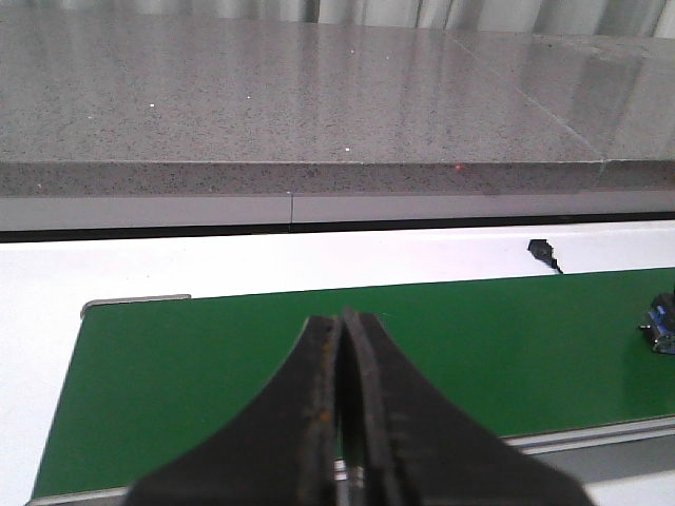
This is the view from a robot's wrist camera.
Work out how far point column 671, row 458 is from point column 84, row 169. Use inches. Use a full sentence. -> Point column 84, row 169 lies at a distance from point column 671, row 458 of about 22.6 inches.
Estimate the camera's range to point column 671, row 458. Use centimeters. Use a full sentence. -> Along the camera's viewing axis, point column 671, row 458 is 39.1 centimeters out.
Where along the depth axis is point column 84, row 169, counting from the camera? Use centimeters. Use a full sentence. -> Point column 84, row 169 is at a depth of 53.1 centimeters.
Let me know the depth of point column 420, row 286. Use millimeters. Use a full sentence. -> The distance from the camera to point column 420, row 286 is 449 millimeters.
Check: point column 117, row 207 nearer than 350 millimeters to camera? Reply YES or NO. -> NO
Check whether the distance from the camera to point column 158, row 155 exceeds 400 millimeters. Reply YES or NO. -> YES
